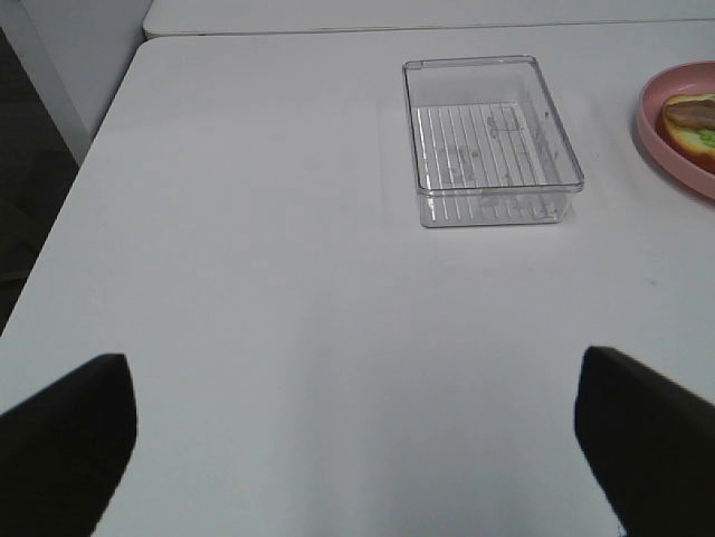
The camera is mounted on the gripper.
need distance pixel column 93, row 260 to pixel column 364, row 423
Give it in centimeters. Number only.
27.1
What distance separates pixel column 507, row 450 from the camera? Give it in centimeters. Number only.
35.3
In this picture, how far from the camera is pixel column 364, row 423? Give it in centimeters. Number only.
36.8
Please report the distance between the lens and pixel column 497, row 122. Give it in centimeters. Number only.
57.2
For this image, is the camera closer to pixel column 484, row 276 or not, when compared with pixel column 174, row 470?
No.
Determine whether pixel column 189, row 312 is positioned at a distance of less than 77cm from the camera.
Yes.
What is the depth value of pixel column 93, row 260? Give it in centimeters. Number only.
47.0
